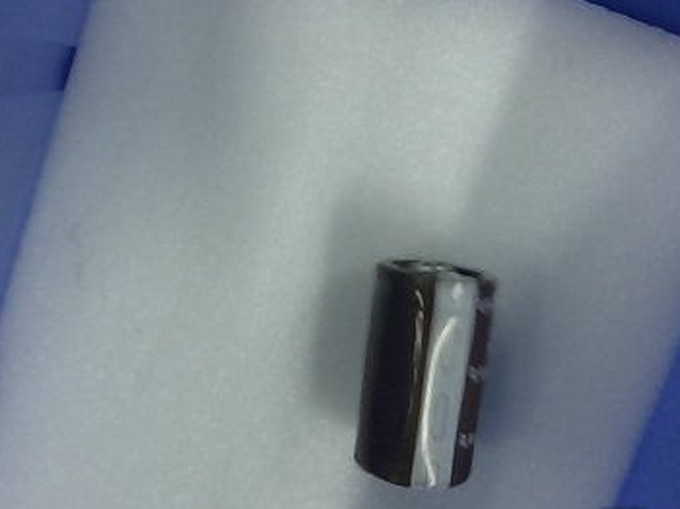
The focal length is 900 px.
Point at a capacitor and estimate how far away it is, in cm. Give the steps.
Location: (432, 305)
Edge pixels: (410, 484), (438, 262)
Apparent size = sqrt((438 - 410)**2 + (484 - 262)**2) = 224 px
Real size ~ 6.0 cm
Distance from the camera = focal length * real size / apparent size = 900 * 6.0 / 224 = 24.1 cm
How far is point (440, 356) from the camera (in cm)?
23.7
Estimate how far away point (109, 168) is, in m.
0.254
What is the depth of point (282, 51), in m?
0.251
